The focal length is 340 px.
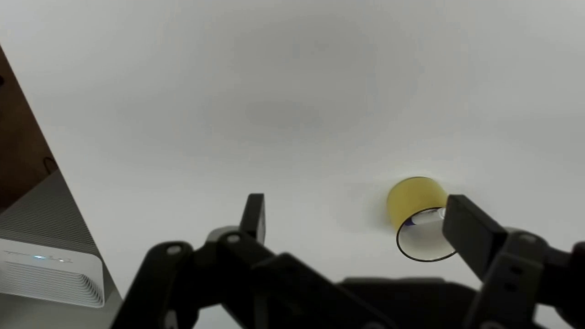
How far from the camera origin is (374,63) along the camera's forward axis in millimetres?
417

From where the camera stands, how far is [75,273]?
37.79 inches

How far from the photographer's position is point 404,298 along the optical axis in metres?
0.090

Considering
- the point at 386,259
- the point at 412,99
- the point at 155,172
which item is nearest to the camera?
the point at 412,99

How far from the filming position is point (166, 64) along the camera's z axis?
1.390ft

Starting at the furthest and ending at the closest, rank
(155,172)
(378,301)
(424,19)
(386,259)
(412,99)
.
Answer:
1. (386,259)
2. (155,172)
3. (412,99)
4. (424,19)
5. (378,301)

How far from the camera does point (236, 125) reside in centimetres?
46.4

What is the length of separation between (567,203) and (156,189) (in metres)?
0.639

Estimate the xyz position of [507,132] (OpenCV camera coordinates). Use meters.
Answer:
(0.294, -0.046, 0.462)

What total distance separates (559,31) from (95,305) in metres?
1.268

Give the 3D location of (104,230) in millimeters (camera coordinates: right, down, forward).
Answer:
(-319, 107, 564)

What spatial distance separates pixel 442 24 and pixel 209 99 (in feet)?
0.988

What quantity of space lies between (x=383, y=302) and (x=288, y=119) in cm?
38.3

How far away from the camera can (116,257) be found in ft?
1.960

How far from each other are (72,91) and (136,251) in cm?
28.6

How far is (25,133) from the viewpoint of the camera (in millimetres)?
1352

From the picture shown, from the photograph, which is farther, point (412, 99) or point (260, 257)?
point (412, 99)

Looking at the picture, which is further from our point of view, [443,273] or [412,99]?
[443,273]

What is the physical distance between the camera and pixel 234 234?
11.8 centimetres

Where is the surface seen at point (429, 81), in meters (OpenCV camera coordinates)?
(0.173, -0.109, 0.427)

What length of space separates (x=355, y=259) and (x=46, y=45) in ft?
1.797

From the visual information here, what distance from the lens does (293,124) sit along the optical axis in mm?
461
